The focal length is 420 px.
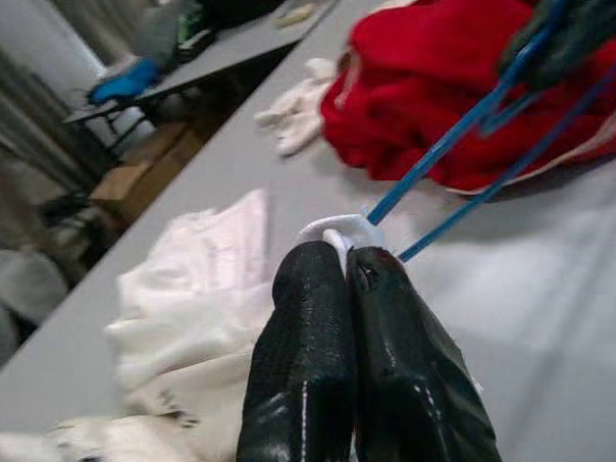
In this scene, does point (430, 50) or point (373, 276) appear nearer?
point (373, 276)

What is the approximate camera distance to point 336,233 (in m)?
0.100

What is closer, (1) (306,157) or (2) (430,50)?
(2) (430,50)

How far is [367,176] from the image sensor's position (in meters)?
0.433

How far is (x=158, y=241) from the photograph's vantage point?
1.800 ft

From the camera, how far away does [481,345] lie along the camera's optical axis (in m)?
0.255

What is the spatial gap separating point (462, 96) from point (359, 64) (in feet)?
0.372

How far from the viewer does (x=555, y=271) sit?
264mm

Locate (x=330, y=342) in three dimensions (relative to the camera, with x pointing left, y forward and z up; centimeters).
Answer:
(-0.3, 6.2, -1.7)

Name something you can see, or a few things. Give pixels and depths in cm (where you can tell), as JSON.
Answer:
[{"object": "blue wire", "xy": [456, 138]}, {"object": "white fabric", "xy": [340, 229], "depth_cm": 10.2}]

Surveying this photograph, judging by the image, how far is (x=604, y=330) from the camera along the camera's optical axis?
228 mm

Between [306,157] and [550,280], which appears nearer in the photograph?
[550,280]

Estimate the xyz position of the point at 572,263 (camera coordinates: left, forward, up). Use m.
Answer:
(-0.166, 0.262, -0.020)

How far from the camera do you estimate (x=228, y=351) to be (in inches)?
11.77

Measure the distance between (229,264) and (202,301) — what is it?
2.75 inches

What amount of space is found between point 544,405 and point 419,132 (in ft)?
0.728

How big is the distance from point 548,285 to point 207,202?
17.27 inches

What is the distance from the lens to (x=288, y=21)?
105.2cm
